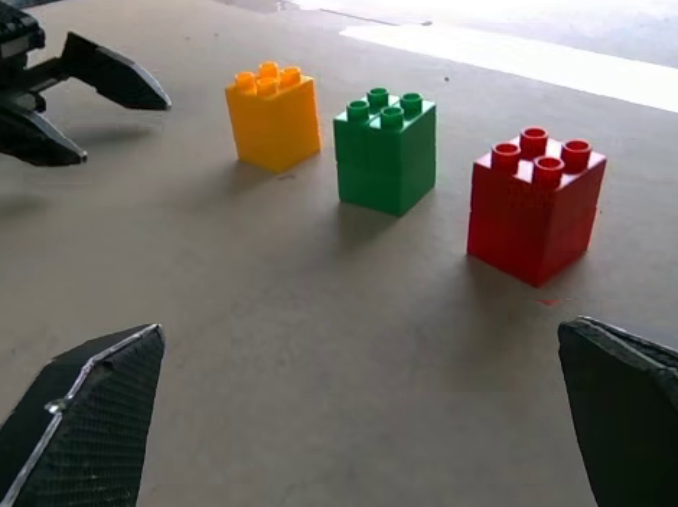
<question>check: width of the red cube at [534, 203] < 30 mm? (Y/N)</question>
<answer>N</answer>
